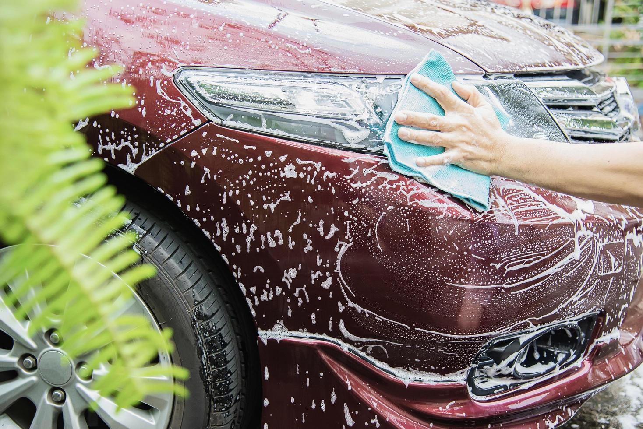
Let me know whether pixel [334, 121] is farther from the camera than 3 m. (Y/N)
N

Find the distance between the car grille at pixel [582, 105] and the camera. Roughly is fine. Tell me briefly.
About 1.6 m.

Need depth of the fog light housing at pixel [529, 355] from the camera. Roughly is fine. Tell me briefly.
The camera is 1.5 m from the fog light housing at pixel [529, 355].

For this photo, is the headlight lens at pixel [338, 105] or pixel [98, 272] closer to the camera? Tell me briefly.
Going with pixel [98, 272].

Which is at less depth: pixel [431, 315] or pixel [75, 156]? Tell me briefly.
Pixel [75, 156] is closest.

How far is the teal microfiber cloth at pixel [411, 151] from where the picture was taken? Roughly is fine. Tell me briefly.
Looks like 1.3 m.

